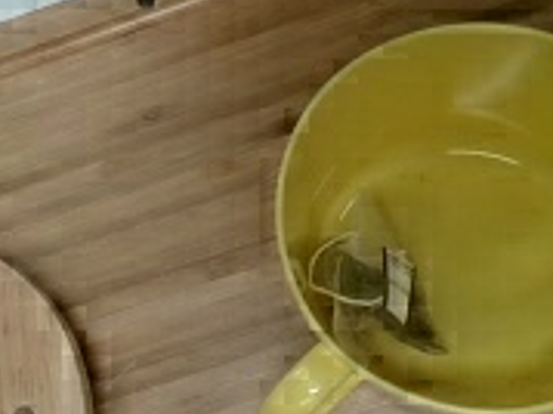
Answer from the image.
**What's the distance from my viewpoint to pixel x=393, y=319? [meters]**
0.294 m

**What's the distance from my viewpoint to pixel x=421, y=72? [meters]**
0.289 m

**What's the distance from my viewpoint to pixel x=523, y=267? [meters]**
0.320 m

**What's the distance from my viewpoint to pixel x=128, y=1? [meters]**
0.380 m

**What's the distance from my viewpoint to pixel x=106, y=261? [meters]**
0.348 m

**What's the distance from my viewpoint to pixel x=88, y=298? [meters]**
0.345 m

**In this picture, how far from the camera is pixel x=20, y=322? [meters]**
0.320 m

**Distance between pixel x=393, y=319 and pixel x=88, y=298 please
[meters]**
0.116 m

